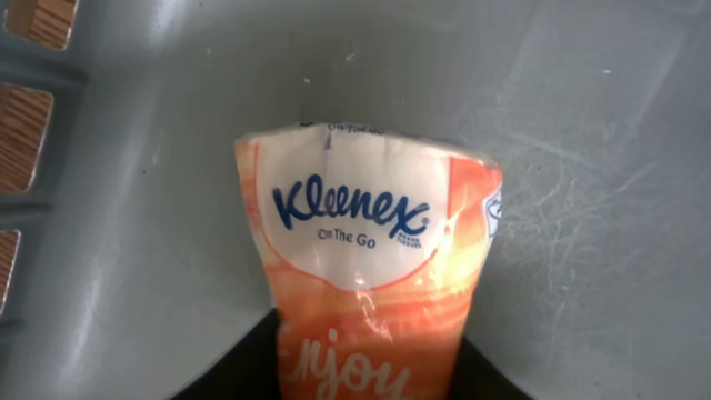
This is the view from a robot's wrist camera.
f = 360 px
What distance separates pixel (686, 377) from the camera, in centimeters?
Around 8.8 centimeters.

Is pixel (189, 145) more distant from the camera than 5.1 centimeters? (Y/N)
Y

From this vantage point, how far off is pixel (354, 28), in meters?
Roughly 0.092 meters.

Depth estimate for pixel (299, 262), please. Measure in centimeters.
I'd say 6.8 centimeters.

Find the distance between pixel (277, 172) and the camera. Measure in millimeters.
Roughly 68 millimeters from the viewpoint.

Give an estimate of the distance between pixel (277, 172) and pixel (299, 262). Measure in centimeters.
Around 1.7 centimeters, point to point.

